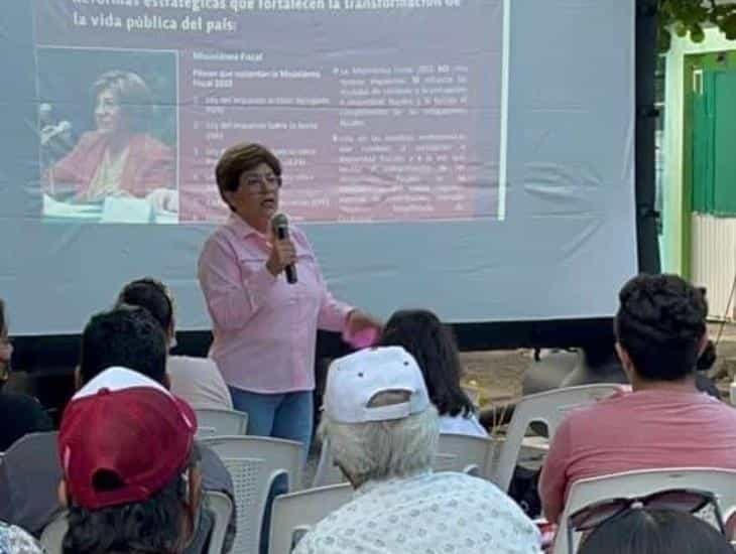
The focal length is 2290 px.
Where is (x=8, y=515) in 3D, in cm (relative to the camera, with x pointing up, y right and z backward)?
(-49, -74, -471)

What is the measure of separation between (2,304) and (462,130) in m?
4.92

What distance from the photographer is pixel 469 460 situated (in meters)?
5.89

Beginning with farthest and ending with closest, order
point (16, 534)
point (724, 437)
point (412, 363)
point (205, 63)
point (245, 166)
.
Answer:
point (205, 63)
point (245, 166)
point (724, 437)
point (412, 363)
point (16, 534)

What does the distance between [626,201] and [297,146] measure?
185cm

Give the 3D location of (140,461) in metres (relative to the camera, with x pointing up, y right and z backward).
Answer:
(-0.23, -0.29, -2.90)

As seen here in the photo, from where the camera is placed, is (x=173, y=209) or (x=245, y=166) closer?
(x=245, y=166)

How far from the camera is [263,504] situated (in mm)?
5843

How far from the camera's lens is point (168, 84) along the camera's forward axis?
399 inches

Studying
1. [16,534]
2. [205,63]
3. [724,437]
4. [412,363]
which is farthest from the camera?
[205,63]

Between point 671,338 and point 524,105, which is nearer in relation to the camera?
point 671,338

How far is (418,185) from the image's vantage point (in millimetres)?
10767

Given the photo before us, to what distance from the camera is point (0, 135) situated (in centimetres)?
976

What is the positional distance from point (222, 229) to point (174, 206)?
273cm

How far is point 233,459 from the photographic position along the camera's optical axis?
5707 mm

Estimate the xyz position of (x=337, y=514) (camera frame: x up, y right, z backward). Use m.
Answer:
(-0.37, -0.05, -3.58)

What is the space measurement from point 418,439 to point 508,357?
13.6 metres

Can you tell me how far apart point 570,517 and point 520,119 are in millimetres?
6637

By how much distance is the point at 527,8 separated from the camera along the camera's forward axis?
35.9 feet

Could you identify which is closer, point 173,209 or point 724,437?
point 724,437

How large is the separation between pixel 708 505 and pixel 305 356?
3.53 m

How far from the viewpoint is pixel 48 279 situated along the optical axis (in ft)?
32.9

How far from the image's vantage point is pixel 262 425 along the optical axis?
755 centimetres
